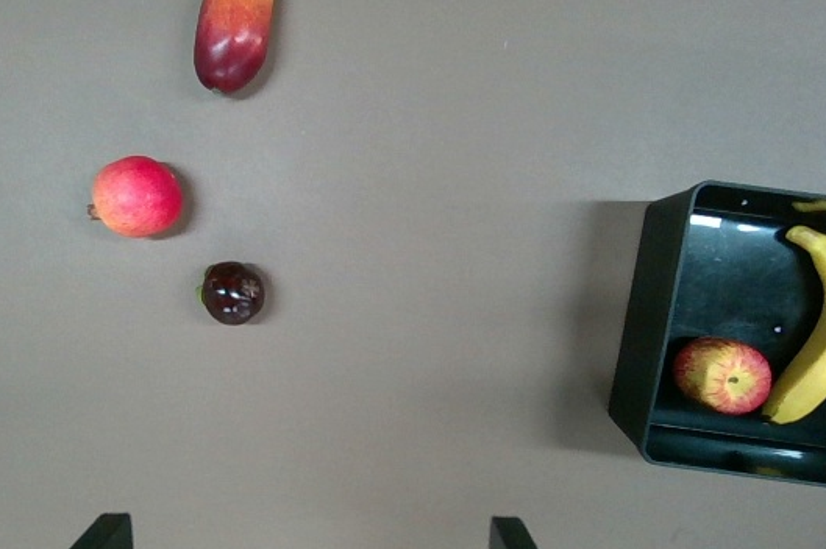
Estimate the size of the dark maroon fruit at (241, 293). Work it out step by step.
True size ≈ 6.0 cm
Opposite edges: (200, 293), (264, 293)
Size in the image = 264 - 200 = 64 px
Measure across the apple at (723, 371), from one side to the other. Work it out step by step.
True size ≈ 6.4 cm
Opposite edges: (706, 406), (738, 342)
Size in the image = sqrt((738 - 706)^2 + (406 - 342)^2) = 72 px
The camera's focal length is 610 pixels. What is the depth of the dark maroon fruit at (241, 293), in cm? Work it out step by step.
Distance = focal length * true size / size in the image = 610 * 6.0 / 64 = 57.2 cm
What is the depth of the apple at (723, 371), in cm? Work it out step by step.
Distance = focal length * true size / size in the image = 610 * 6.4 / 72 = 54.2 cm
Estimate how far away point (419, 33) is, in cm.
57.4
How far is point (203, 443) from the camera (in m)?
0.636
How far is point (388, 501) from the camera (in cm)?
63.5
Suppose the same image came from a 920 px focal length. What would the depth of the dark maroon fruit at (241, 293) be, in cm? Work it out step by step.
Distance = focal length * true size / size in the image = 920 * 6.0 / 64 = 86.2 cm
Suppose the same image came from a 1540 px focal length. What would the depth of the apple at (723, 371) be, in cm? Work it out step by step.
Distance = focal length * true size / size in the image = 1540 * 6.4 / 72 = 136.9 cm
